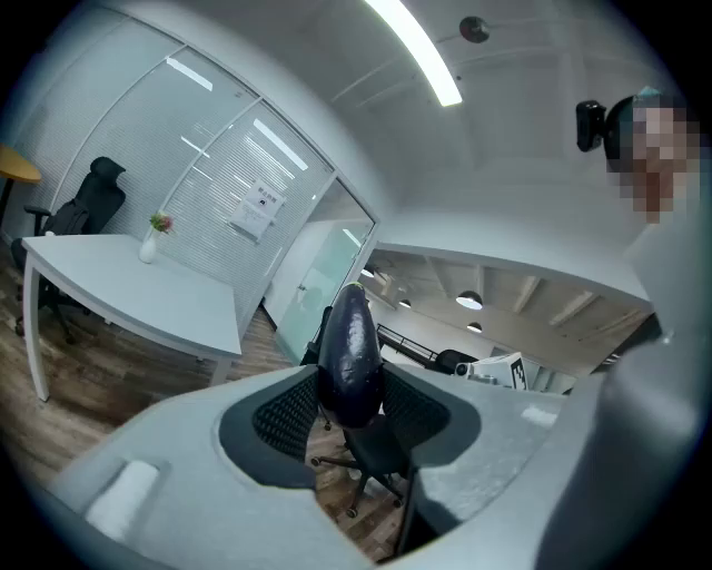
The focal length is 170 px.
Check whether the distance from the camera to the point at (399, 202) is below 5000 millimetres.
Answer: yes
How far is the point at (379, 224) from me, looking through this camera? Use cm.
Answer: 244.0 centimetres, roughly.
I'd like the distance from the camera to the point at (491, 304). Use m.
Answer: That's 5.445 metres.
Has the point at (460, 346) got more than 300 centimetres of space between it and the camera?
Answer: yes
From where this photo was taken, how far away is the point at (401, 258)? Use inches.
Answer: Its depth is about 219.7 inches.
